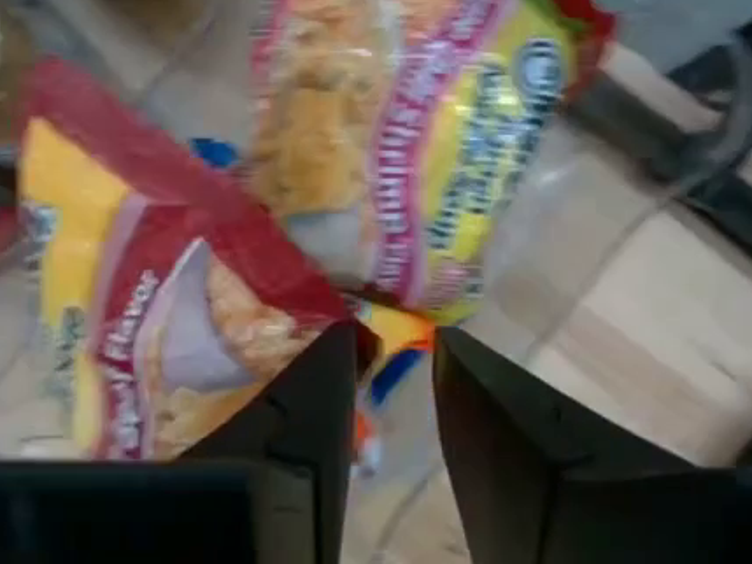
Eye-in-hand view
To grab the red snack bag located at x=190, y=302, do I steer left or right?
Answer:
Left.
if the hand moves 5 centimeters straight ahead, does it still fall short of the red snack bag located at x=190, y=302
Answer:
No.
